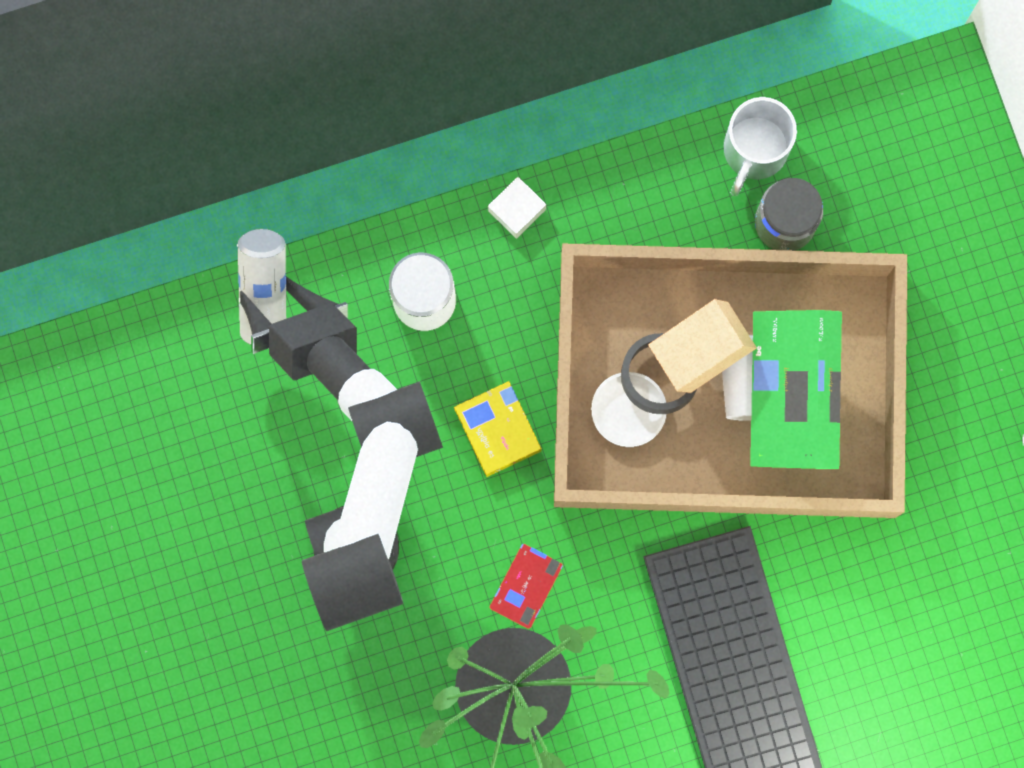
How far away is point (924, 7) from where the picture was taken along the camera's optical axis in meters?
3.890

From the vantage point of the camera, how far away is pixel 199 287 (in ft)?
9.934

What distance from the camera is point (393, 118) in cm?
370.8

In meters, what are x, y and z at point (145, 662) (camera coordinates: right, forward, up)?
(-0.427, 2.965, -0.324)

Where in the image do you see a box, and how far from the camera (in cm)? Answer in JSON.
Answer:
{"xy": [796, 389], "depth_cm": 288.1}

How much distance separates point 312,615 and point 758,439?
55.8 cm

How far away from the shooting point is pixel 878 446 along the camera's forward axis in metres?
2.994

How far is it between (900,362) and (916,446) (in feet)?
0.392

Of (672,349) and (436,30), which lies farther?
(436,30)

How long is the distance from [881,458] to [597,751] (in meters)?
0.478

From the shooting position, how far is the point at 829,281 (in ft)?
9.914

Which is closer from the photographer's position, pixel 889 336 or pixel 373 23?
pixel 889 336

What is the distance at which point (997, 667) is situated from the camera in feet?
9.709

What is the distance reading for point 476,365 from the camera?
3013 mm

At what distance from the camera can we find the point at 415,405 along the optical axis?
8.796 feet

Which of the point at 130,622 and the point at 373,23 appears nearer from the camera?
the point at 130,622

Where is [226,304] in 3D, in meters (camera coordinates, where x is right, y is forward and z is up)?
(-0.339, 3.025, 0.094)

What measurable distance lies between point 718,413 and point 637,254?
21.4 cm
